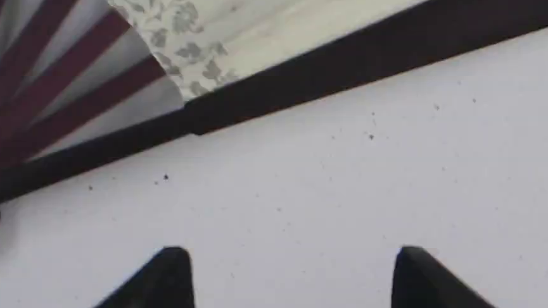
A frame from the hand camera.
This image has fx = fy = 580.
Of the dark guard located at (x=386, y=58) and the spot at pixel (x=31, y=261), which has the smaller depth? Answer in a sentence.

The closer one is the dark guard located at (x=386, y=58).

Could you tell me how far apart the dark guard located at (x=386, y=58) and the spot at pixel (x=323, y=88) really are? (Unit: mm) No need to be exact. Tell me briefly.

Somewhere around 25mm.

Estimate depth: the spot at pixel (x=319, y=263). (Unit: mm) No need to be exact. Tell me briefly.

Roughly 234mm from the viewpoint.

